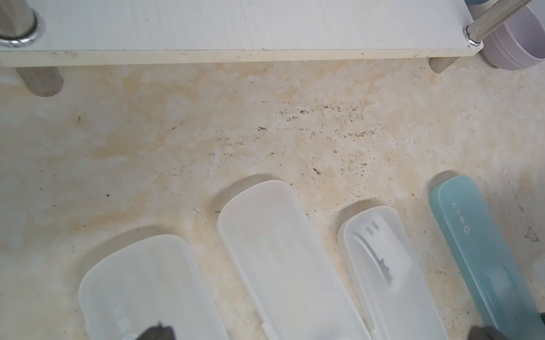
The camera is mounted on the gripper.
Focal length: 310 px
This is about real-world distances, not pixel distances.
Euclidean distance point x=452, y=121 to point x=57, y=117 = 17 inches
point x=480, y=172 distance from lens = 16 inches
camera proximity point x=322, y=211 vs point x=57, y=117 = Point x=57, y=117
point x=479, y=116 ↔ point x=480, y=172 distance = 4 inches
